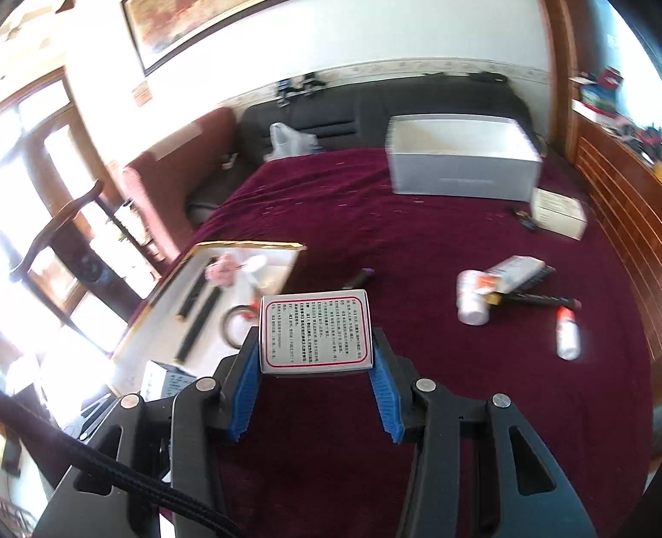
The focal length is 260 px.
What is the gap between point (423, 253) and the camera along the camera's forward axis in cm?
37.2

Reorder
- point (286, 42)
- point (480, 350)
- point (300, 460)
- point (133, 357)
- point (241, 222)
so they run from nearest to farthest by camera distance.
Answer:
1. point (300, 460)
2. point (480, 350)
3. point (133, 357)
4. point (241, 222)
5. point (286, 42)

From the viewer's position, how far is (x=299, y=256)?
369mm

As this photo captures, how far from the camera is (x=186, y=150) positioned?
1.25m

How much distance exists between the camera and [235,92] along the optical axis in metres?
1.48

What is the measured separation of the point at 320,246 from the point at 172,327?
27.6 cm

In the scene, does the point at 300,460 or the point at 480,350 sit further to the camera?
the point at 480,350

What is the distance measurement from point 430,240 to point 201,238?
457 millimetres

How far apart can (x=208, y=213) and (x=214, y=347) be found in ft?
3.88

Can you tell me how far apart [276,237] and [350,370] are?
40.9 cm

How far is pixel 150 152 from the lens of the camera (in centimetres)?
104.7

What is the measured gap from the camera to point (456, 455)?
1.88 inches

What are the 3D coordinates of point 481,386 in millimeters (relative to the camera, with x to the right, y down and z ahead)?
(158, 120, 222)

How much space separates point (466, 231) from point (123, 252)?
2055 millimetres

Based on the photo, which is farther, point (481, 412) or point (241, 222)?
point (241, 222)

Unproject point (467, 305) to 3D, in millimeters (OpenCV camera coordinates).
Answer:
(155, 41, 270)

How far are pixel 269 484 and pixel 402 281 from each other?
0.29 metres

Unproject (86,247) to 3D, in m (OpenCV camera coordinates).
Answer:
(-0.706, -0.062, 0.520)

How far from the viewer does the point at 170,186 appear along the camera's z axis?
1.20 m

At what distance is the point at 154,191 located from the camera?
43.62 inches

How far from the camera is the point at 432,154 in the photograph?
0.39 meters

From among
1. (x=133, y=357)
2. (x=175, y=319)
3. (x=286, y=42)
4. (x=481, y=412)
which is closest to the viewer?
(x=481, y=412)
